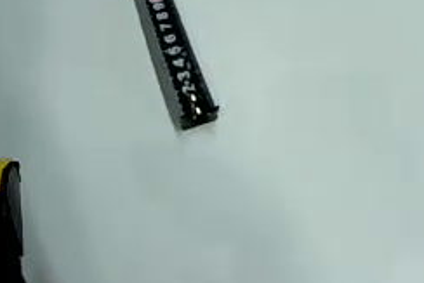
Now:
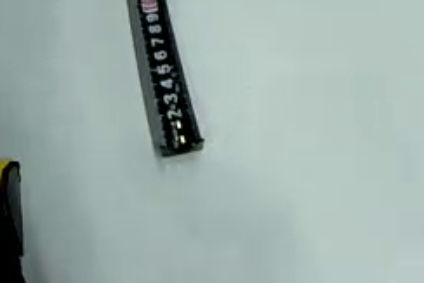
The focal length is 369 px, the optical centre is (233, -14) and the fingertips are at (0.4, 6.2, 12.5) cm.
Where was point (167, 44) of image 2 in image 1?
[175, 27]
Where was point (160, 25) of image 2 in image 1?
[167, 12]
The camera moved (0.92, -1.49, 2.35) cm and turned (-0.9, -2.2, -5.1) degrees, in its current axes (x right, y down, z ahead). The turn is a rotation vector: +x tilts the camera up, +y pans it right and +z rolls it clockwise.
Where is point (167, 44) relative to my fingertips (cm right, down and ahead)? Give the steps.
Same point in image 1: (175, 27)
Lens distortion: small
Corrected for the turn = (175, 27) rotated by (0.9, 2.2, 5.1) degrees = (186, 16)
Disparity in y = 16 - 44 = -28 px
Pixels from centre = 16 - (-14) = 30 px
Depth = (focal length * move down - pixels from centre * move ahead) / disparity = (369 * (-1.49) - 30 * 2.35) / (-28) = (-549.81 - 70.5) / (-28) = -620.31 / (-28) = 22.2 cm
Right of the camera = (x - centre x) * depth / focal length = (167 - 233) * 22.2 / 369 = -4.0 cm
Down from the camera = (y - centre y) * depth / focal length = (44 - (-14)) * 22.2 / 369 = 3.5 cm
From the fingertips = (right, down, depth) - fingertips = (-4.0, 3.5, 22.2) - (0.4, 6.2, 12.5) = (-4.4, -2.7, 9.7) cm
Is that point where the fingertips would close? no
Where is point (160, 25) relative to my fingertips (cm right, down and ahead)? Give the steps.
Same point in image 1: (167, 12)
Lens distortion: small
Corrected for the turn = (167, 12) rotated by (0.9, 2.2, 5.1) degrees = (180, 1)
Disparity in y = 1 - 25 = -24 px
Pixels from centre = 1 - (-14) = 15 px
Depth = (focal length * move down - pixels from centre * move ahead) / disparity = (369 * (-1.49) - 15 * 2.35) / (-24) = (-549.81 - 35.25) / (-24) = -585.06 / (-24) = 24.4 cm
Right of the camera = (x - centre x) * depth / focal length = (160 - 233) * 24.4 / 369 = -4.8 cm
Down from the camera = (y - centre y) * depth / focal length = (25 - (-14)) * 24.4 / 369 = 2.6 cm
From the fingertips = (right, down, depth) - fingertips = (-4.8, 2.6, 24.4) - (0.4, 6.2, 12.5) = (-5.2, -3.6, 11.9) cm
Is that point where the fingertips would close? no
